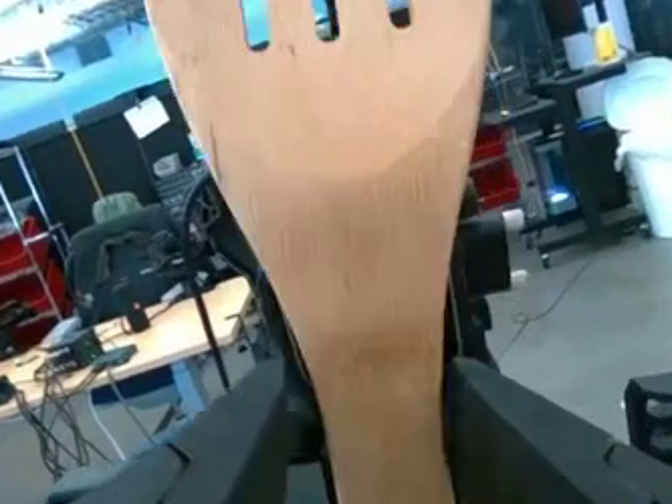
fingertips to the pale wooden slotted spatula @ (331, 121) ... 45 mm
